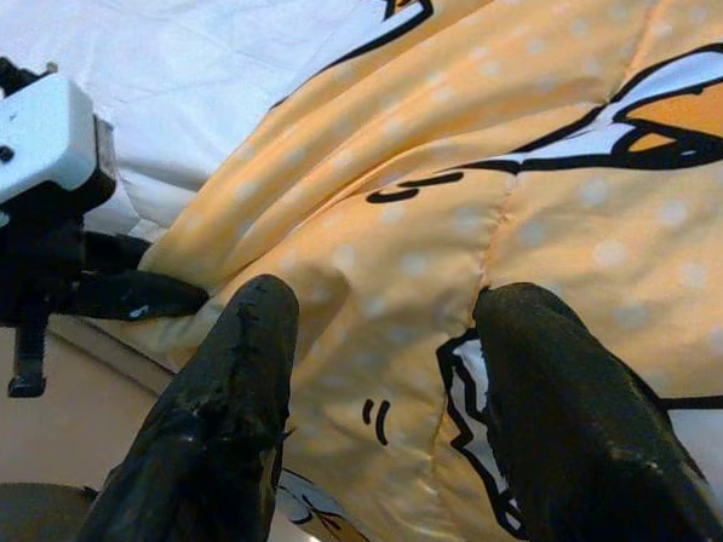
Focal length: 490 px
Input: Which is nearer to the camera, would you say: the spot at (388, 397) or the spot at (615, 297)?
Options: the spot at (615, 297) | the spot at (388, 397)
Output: the spot at (615, 297)
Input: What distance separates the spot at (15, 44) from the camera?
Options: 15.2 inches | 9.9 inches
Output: 15.2 inches
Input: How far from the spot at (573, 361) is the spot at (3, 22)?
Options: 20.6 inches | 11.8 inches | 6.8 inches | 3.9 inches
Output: 20.6 inches
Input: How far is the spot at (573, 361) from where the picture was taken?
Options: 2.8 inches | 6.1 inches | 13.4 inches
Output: 2.8 inches
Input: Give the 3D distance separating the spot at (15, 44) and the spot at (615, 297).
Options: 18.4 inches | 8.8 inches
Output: 18.4 inches
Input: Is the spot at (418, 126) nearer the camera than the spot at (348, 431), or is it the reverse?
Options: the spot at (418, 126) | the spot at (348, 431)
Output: the spot at (418, 126)
